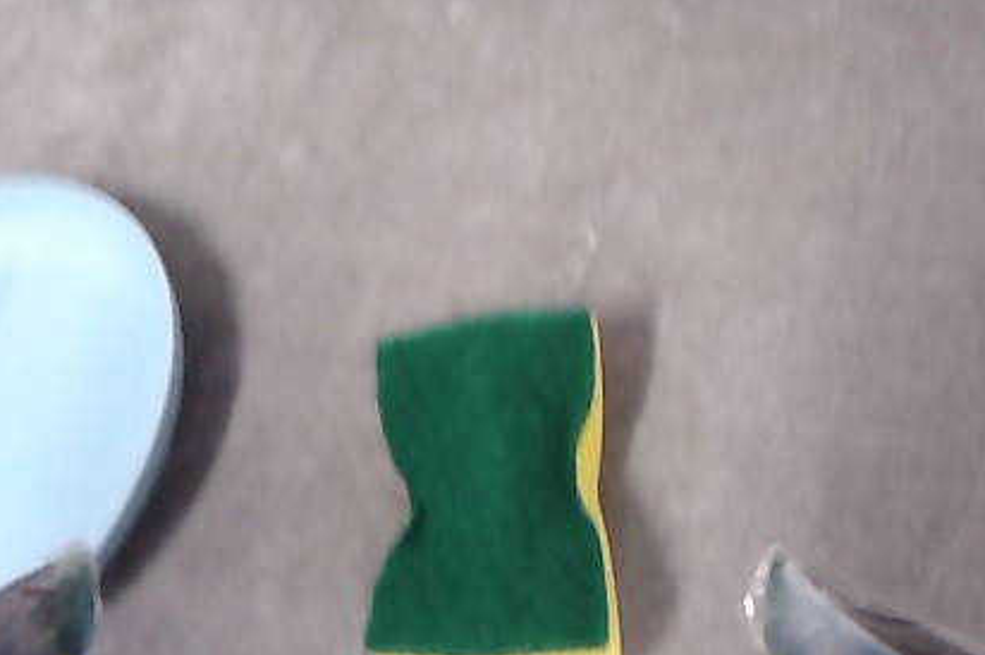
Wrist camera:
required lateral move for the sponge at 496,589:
right
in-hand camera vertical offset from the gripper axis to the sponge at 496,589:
81 millimetres down
